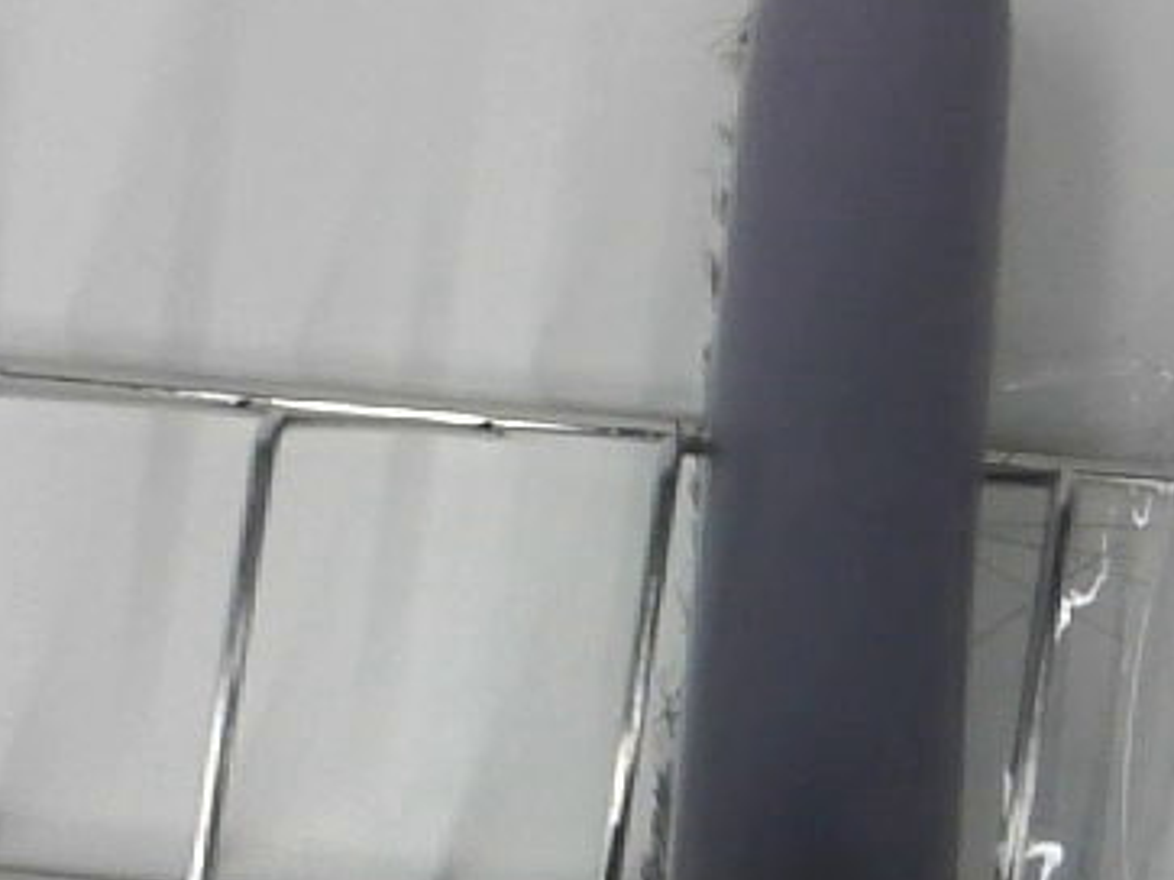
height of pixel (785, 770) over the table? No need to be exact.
10 centimeters
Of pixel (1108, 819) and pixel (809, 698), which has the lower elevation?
Pixel (1108, 819)
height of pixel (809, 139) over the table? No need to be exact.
9 centimeters
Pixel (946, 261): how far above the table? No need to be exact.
9 centimeters
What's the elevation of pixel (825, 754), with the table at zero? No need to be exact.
10 centimeters
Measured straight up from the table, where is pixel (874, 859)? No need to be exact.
10 centimeters
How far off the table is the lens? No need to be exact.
25 centimeters
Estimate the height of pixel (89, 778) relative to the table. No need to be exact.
0 centimeters
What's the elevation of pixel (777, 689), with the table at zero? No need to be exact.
10 centimeters
